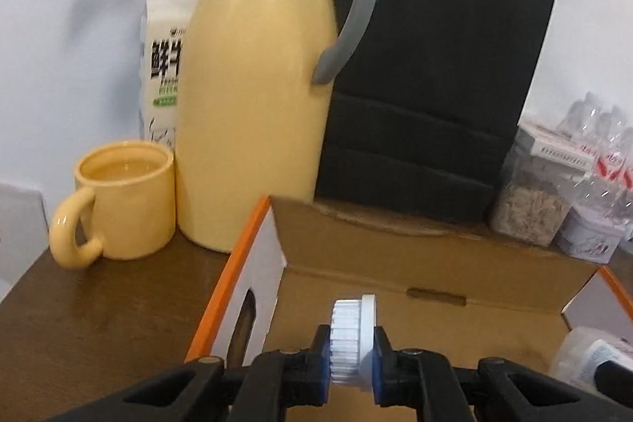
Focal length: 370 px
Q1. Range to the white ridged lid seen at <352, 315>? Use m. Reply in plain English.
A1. Measured from the camera, the white ridged lid seen at <352, 315> is 0.13 m away.

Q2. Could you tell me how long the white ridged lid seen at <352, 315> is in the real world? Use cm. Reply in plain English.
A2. The longest side of the white ridged lid seen at <352, 315> is approximately 3 cm.

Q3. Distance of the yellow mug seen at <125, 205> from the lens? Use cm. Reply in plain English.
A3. The depth of the yellow mug seen at <125, 205> is 26 cm.

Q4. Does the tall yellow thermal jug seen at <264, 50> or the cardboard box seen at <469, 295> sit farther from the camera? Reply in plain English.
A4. Of the tall yellow thermal jug seen at <264, 50> and the cardboard box seen at <469, 295>, the more remote from the camera is the cardboard box.

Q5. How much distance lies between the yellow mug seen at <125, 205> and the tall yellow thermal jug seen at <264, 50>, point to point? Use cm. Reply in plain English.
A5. The segment joining the yellow mug seen at <125, 205> and the tall yellow thermal jug seen at <264, 50> has a length of 16 cm.

